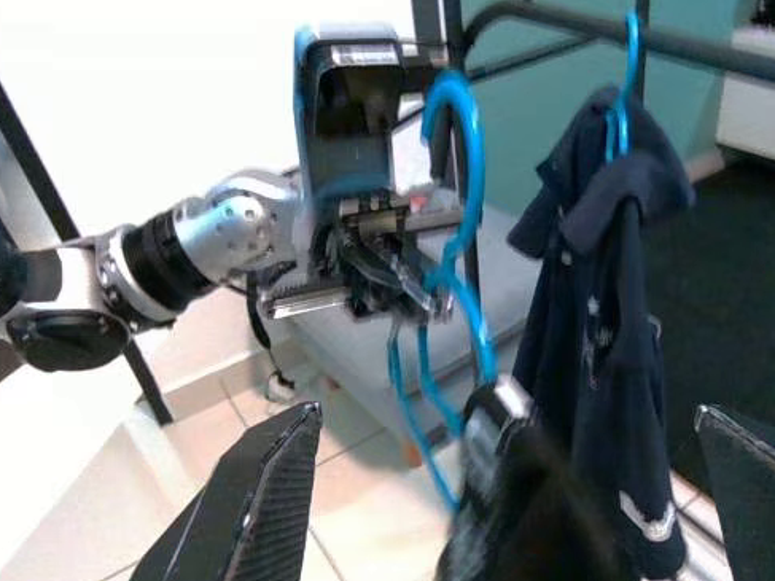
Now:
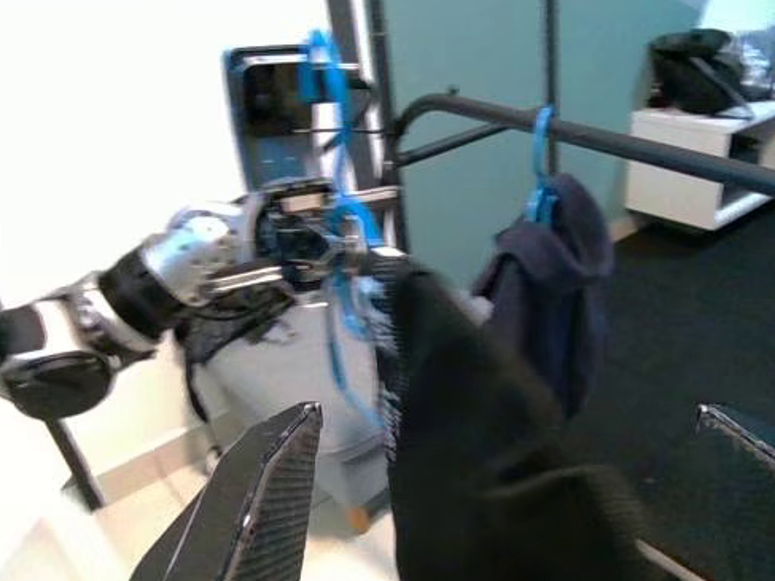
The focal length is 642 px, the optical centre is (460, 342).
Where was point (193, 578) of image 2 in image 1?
on the gripper
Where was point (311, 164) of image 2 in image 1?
moved
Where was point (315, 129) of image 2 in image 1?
moved
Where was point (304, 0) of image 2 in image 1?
out of view
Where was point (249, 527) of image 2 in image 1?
on the gripper
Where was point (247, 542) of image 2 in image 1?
on the gripper
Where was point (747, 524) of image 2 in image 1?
on the gripper
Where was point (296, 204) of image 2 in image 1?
moved
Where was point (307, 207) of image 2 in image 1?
moved
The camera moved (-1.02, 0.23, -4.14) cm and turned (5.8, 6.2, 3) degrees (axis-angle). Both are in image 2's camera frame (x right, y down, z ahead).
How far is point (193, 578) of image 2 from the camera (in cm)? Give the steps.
Same point in image 1: it moves with the camera, so can't triangulate
Estimated depth ≈ 7.0 cm
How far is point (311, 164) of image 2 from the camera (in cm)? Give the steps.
Same point in image 1: it moved, so can't triangulate
Estimated depth ≈ 37.7 cm
